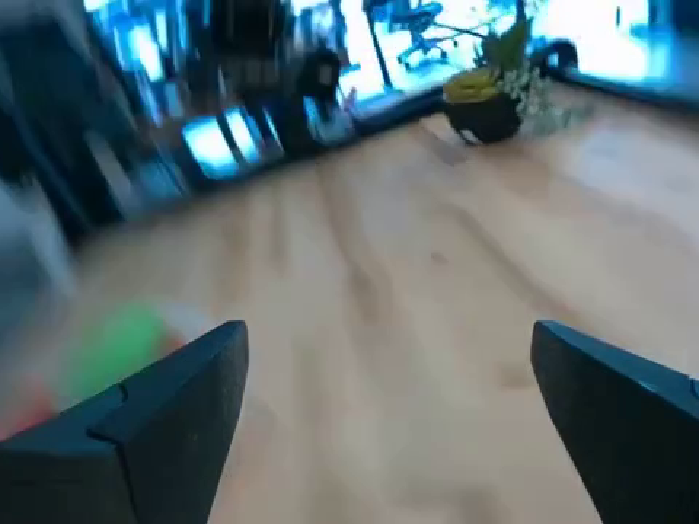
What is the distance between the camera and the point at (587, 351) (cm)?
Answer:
about 8.8 centimetres
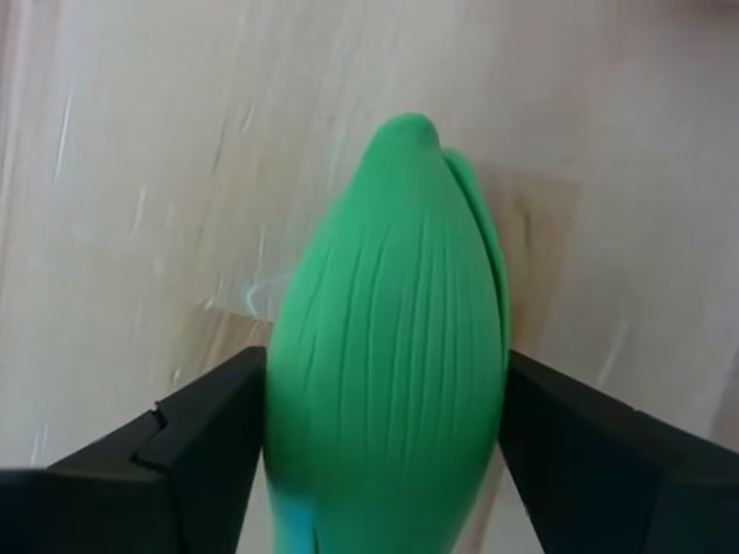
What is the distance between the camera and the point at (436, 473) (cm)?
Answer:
about 8.9 centimetres
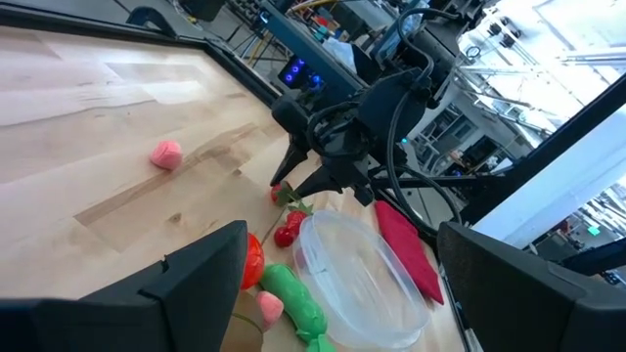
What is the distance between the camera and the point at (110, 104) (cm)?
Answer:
about 39.6 centimetres
